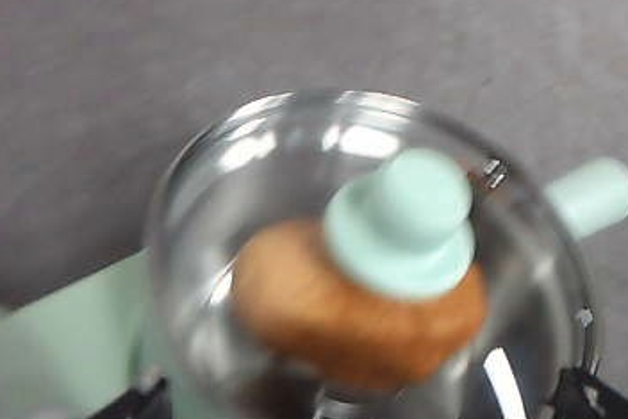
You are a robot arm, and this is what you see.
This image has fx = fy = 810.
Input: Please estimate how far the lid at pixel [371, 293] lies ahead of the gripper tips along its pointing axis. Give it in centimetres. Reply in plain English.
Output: The forward offset of the lid at pixel [371, 293] from the gripper's fingertips along the approach axis is 13.9 centimetres.
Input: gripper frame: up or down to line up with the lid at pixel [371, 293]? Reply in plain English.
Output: For pointing at the lid at pixel [371, 293], the required vertical shift in the gripper frame is down.
